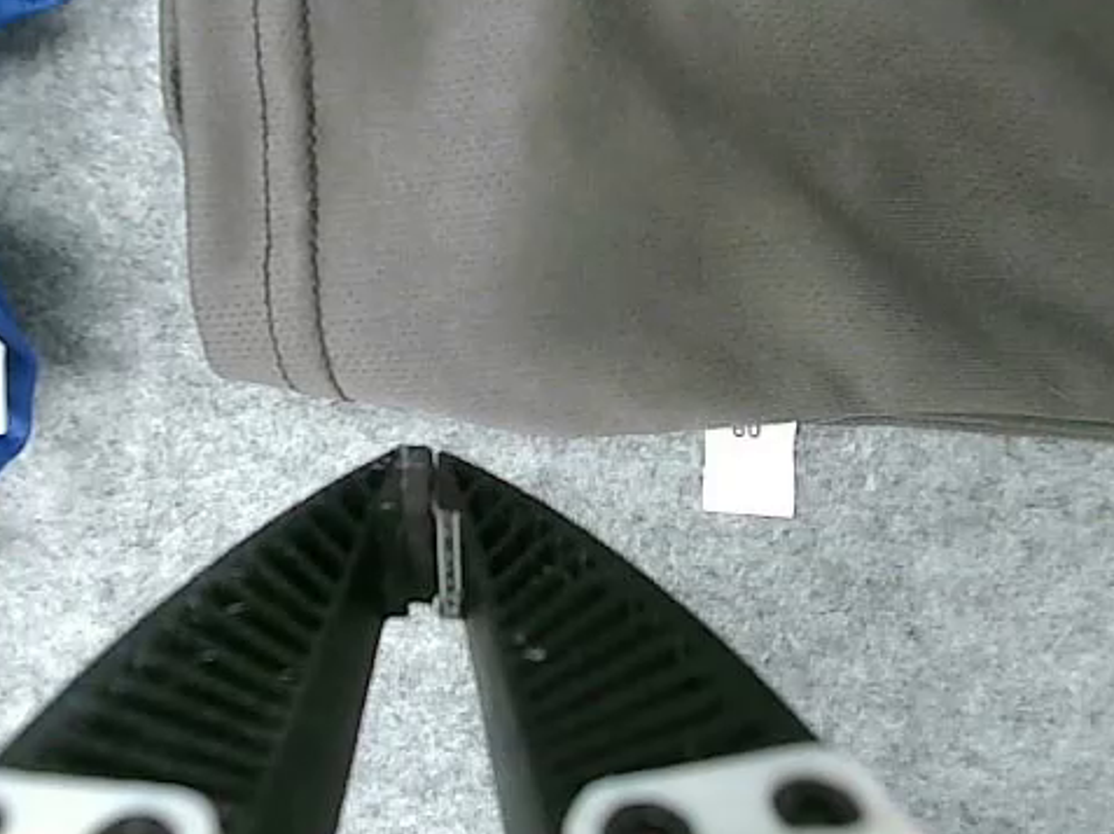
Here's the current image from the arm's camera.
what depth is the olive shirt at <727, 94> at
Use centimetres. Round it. 16
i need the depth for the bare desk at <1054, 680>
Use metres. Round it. 0.20
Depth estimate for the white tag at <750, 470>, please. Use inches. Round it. 7
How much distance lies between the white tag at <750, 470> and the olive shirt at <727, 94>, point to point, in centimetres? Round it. 6
